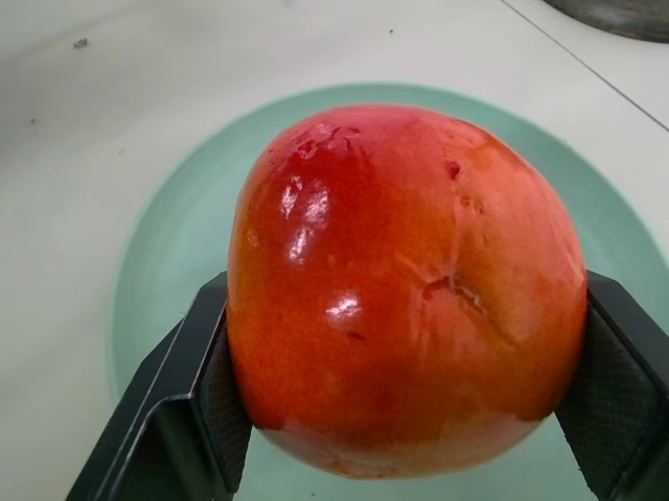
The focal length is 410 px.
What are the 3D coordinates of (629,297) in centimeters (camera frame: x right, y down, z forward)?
(5.1, 0.8, 7.0)

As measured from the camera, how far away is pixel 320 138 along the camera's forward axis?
67 mm

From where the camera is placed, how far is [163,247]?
0.531 feet

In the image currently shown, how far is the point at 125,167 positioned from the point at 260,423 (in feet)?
0.59

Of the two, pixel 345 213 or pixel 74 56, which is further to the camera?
pixel 74 56

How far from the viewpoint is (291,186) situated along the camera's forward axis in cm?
6.4

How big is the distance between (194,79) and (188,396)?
229 millimetres

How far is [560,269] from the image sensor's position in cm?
6.6

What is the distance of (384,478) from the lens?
6.7 cm

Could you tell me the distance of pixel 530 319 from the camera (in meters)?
0.06

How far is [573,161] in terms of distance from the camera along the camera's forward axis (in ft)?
0.59

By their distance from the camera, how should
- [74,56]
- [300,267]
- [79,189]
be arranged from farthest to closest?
1. [74,56]
2. [79,189]
3. [300,267]

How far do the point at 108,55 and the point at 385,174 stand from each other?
265 mm

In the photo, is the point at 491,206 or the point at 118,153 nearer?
the point at 491,206

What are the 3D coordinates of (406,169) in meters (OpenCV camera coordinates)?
(0.011, -0.012, 0.062)

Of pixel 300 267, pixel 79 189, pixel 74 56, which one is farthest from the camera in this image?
pixel 74 56

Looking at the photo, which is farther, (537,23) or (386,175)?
(537,23)

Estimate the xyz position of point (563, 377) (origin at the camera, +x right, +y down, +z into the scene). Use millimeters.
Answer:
(39, 21, 68)

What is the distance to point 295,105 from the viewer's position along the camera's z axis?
7.56 inches

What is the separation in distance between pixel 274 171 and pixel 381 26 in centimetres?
24.4

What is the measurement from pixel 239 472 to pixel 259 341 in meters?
0.03

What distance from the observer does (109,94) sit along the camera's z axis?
0.24 meters
